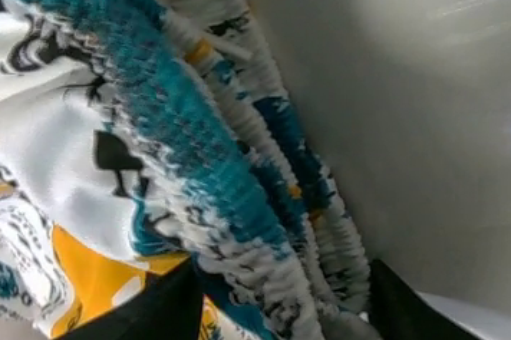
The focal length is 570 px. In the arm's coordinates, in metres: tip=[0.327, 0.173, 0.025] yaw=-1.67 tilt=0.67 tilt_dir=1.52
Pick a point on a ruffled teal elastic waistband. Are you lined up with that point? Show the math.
Ruffled teal elastic waistband: at (194, 131)
Going straight down, the gripper lands at: (319, 234)
Error right in the picture: about -0.008 m
Error up in the picture: about 0.058 m
Picture right, in the arm's axes = (cos(yaw), sin(yaw)) = (cos(-1.67), sin(-1.67)) = (-0.099, -0.995)
Picture up, in the arm's axes = (-sin(yaw), cos(yaw)) = (0.995, -0.099)
Move = error right * picture right + error up * picture up = -0.008 * (-0.099, -0.995) + 0.058 * (0.995, -0.099) = (0.059, 0.002) m
Goal = tip + move = (0.327, 0.173) + (0.059, 0.002) = (0.386, 0.175) m
Length of the move = sqrt(0.059^2 + 0.002^2) = 0.059 m
Lined up (within 0.02 m)? 0.059 >= 0.02, so no
